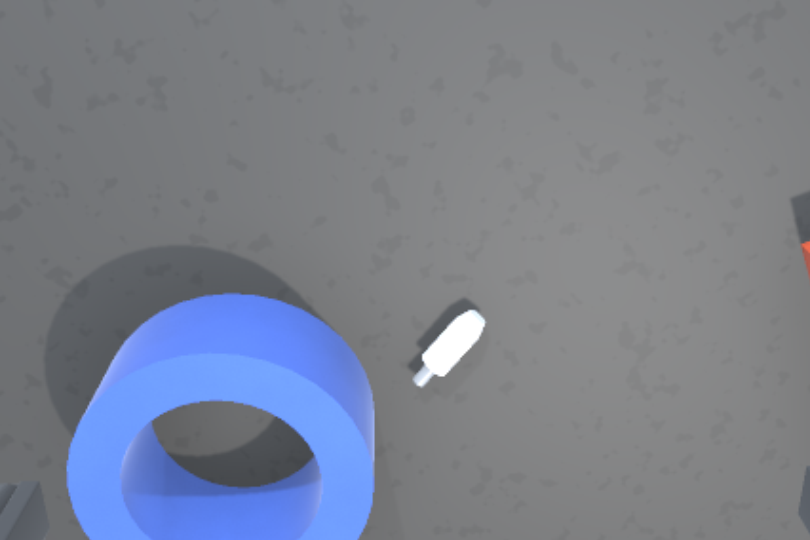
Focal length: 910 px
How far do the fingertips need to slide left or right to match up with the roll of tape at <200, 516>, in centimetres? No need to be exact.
Left 9 centimetres.
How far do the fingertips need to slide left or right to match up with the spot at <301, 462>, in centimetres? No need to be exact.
Left 5 centimetres.
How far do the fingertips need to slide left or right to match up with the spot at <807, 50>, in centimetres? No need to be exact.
Right 15 centimetres.
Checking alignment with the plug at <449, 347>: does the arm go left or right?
Right.
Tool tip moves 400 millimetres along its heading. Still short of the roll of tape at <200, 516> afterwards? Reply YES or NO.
NO.
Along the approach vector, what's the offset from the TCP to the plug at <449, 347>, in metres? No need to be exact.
0.23 metres.
